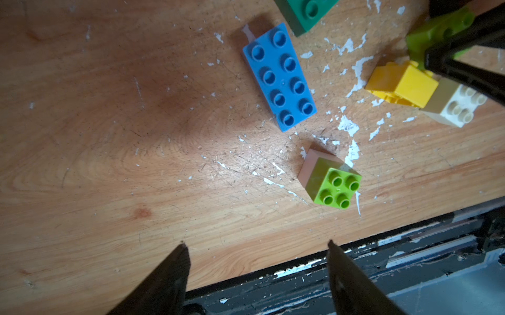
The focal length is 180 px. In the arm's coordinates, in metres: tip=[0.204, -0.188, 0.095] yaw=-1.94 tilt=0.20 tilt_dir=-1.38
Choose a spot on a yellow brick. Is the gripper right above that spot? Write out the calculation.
Yellow brick: pixel (404, 85)
Spot straight below the gripper: (241, 177)
Gap right in the picture ~ 0.116 m
Gap up in the picture ~ 0.078 m
Picture right, in the arm's axes = (cos(yaw), sin(yaw)) = (cos(-1.94), sin(-1.94)) = (-0.361, -0.933)
Picture up, in the arm's axes = (-sin(yaw), cos(yaw)) = (0.933, -0.361)
Move = gap right * picture right + gap up * picture up = 0.116 * (-0.361, -0.933) + 0.078 * (0.933, -0.361) = (0.031, -0.136) m
Goal = tip + move = (0.204, -0.188) + (0.031, -0.136) = (0.235, -0.324) m
Distance to move = sqrt(0.031**2 + (-0.136)**2) = 0.139 m
Lined up (within 0.02 m)? 0.139 >= 0.02, so no
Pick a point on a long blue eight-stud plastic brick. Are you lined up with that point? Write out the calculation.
Long blue eight-stud plastic brick: pixel (271, 55)
Spot straight below the gripper: (241, 177)
Gap right in the picture ~ 0.020 m
Gap up in the picture ~ 0.097 m
Picture right, in the arm's axes = (cos(yaw), sin(yaw)) = (cos(-1.94), sin(-1.94)) = (-0.361, -0.933)
Picture up, in the arm's axes = (-sin(yaw), cos(yaw)) = (0.933, -0.361)
Move = gap right * picture right + gap up * picture up = 0.020 * (-0.361, -0.933) + 0.097 * (0.933, -0.361) = (0.083, -0.054) m
Goal = tip + move = (0.204, -0.188) + (0.083, -0.054) = (0.287, -0.242) m
Distance to move = sqrt(0.083**2 + (-0.054)**2) = 0.099 m
Lined up (within 0.02 m)? 0.099 >= 0.02, so no
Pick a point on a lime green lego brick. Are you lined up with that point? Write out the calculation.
Lime green lego brick: pixel (332, 187)
Spot straight below the gripper: (241, 177)
Gap right in the picture ~ 0.069 m
Gap up in the picture ~ 0.006 m, after correcting for the viewing angle (in raw pixels, the point is below the landing spot)
Picture right, in the arm's axes = (cos(yaw), sin(yaw)) = (cos(-1.94), sin(-1.94)) = (-0.361, -0.933)
Picture up, in the arm's axes = (-sin(yaw), cos(yaw)) = (0.933, -0.361)
Move = gap right * picture right + gap up * picture up = 0.069 * (-0.361, -0.933) + 0.006 * (0.933, -0.361) = (-0.019, -0.067) m
Goal = tip + move = (0.204, -0.188) + (-0.019, -0.067) = (0.185, -0.255) m
Distance to move = sqrt((-0.019)**2 + (-0.067)**2) = 0.070 m
Lined up (within 0.02 m)? 0.070 >= 0.02, so no
